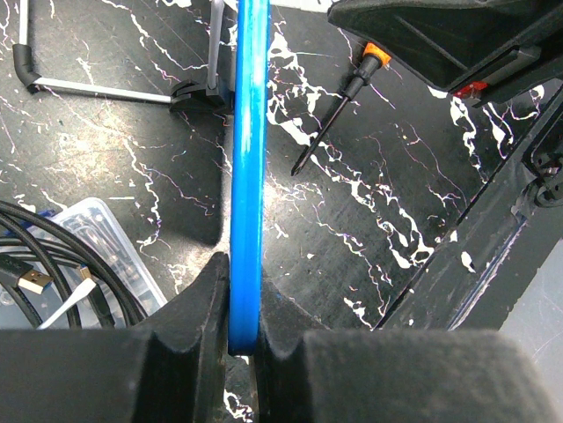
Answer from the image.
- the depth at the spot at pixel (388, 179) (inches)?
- 14.2 in.
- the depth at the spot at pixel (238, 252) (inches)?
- 3.6 in.
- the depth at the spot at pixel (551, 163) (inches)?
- 17.6 in.
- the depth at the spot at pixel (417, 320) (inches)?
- 14.9 in.
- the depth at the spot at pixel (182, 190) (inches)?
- 11.0 in.
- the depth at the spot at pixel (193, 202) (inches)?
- 11.2 in.
